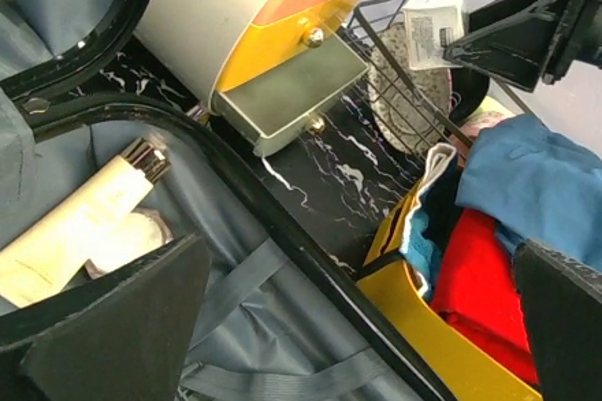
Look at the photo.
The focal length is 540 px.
Question: To get my fingers lined up with the cream tube at pixel x=36, y=266, which way and how far do I move sideways?
(A) 0.228 m left (B) 0.228 m right
Answer: A

Question: hmm, the blue garment at pixel x=546, y=189... left of my hand or right?
(A) left (B) right
Answer: B

Question: Quick one: lateral offset from the jaws to the small white barcoded box at pixel x=437, y=18?
(A) 0.060 m left (B) 0.060 m right
Answer: B

Question: how much further does the gripper need to advance to be level with the cream tube at pixel x=36, y=266
(A) 0.174 m (B) 0.110 m
Answer: B

Question: How far forward along the gripper's axis does the blue garment at pixel x=546, y=189 sit relative to the gripper's fingertips?
(A) 0.460 m (B) 0.098 m (C) 0.212 m
Answer: C

